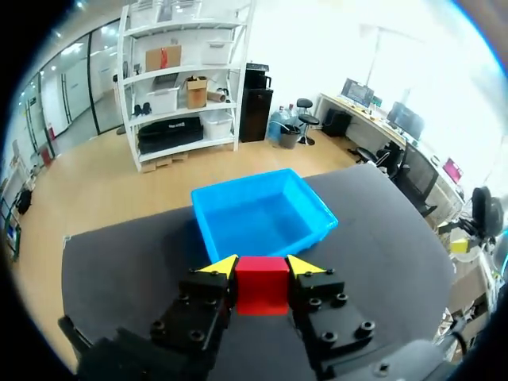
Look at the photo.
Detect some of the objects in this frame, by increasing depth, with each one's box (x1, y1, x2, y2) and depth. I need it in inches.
- blue plastic bin: [191, 169, 338, 263]; 14.5 in
- white metal shelf: [124, 64, 241, 85]; 39.4 in
- white plastic storage box: [146, 87, 179, 114]; 41.4 in
- cardboard box: [187, 76, 207, 109]; 43.2 in
- white metal shelf: [129, 101, 237, 126]; 52.6 in
- white plastic storage box: [199, 110, 233, 140]; 61.9 in
- white metal shelf: [139, 134, 234, 163]; 64.3 in
- black office chair: [297, 98, 321, 145]; 79.3 in
- black stool: [298, 114, 320, 145]; 80.0 in
- computer monitor: [341, 79, 374, 107]; 80.5 in

